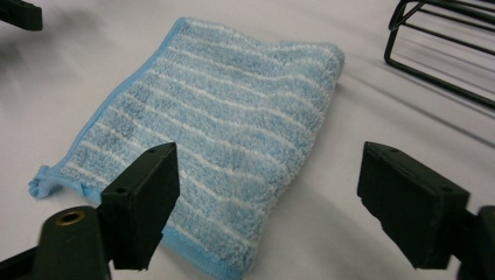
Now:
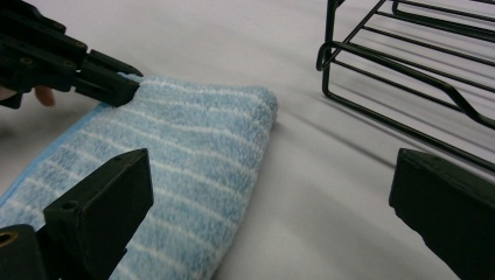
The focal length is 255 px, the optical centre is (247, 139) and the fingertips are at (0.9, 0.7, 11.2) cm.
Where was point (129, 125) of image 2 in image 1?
[200, 71]
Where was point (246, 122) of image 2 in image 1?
[319, 70]
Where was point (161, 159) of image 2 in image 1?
[234, 99]
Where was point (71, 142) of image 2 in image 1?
[144, 80]
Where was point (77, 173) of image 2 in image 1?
[154, 106]
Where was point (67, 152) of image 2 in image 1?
[141, 87]
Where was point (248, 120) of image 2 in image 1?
[321, 69]
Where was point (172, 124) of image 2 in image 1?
[245, 71]
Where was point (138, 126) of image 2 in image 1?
[210, 72]
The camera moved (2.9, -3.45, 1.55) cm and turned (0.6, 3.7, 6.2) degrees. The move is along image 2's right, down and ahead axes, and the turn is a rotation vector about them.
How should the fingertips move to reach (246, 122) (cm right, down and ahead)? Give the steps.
Match in image 1: (319, 70)
Lens distortion: small
Without the rotation = (319, 70) rotated by (-0.6, -3.7, -6.2) degrees = (294, 68)
Disparity in y = 68 - 122 = -54 px
Pixels from centre = 68 - 139 = -71 px
Depth = (focal length * move down - pixels from centre * move ahead) / disparity = (255 * (-3.45) - (-71) * 1.55) / (-54) = (-879.75 - (-110.05)) / (-54) = -769.7 / (-54) = 14.3 cm
Right of the camera = (x - centre x) * depth / focal length = (246 - 247) * 14.3 / 255 = -0.1 cm
Down from the camera = (y - centre y) * depth / focal length = (122 - 139) * 14.3 / 255 = -1.0 cm
From the fingertips = (right, down, depth) - fingertips = (-0.1, -1.0, 14.3) - (0.9, 0.7, 11.2) = (-1.0, -1.7, 3.1) cm
Between the fingers? no
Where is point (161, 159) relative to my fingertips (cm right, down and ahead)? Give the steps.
Match in image 1: (234, 99)
Lens distortion: small
Without the rotation = (234, 99) rotated by (-0.6, -3.7, -6.2) degrees = (213, 104)
Disparity in y = 104 - 159 = -55 px
Pixels from centre = 104 - 139 = -35 px
Depth = (focal length * move down - pixels from centre * move ahead) / disparity = (255 * (-3.45) - (-35) * 1.55) / (-55) = (-879.75 - (-54.25)) / (-55) = -825.5 / (-55) = 15.0 cm
Right of the camera = (x - centre x) * depth / focal length = (161 - 247) * 15.0 / 255 = -5.1 cm
Down from the camera = (y - centre y) * depth / focal length = (159 - 139) * 15.0 / 255 = 1.2 cm
From the fingertips = (right, down, depth) - fingertips = (-5.1, 1.2, 15.0) - (0.9, 0.7, 11.2) = (-6.0, 0.5, 3.8) cm
Between the fingers? no
